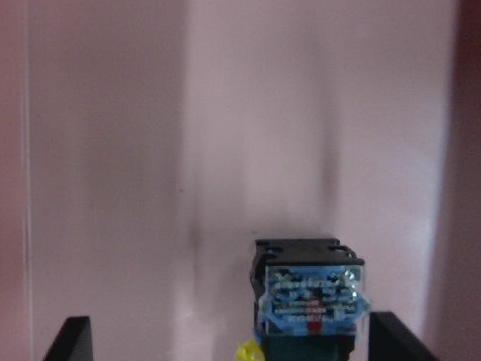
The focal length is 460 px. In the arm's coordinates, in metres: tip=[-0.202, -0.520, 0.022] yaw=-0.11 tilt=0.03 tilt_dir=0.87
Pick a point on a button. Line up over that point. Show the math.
Button: pixel (309, 300)
Going straight down, the gripper lands at: (223, 306)
Gap right in the image: about 0.025 m
Gap up in the image: about 0.014 m
Image right, in the arm's axes = (cos(yaw), sin(yaw)) = (cos(-0.11), sin(-0.11)) = (0.994, -0.110)
Image up, in the arm's axes = (-sin(yaw), cos(yaw)) = (0.110, 0.994)
Move = gap right * image right + gap up * image up = 0.025 * (0.994, -0.110) + 0.014 * (0.110, 0.994) = (0.026, 0.011) m
New position = tip + move = (-0.202, -0.520) + (0.026, 0.011) = (-0.176, -0.509) m
Length of the move = sqrt(0.026^2 + 0.011^2) = 0.028 m
Lined up to begin with (within 0.02 m)? 0.028 >= 0.02, so no
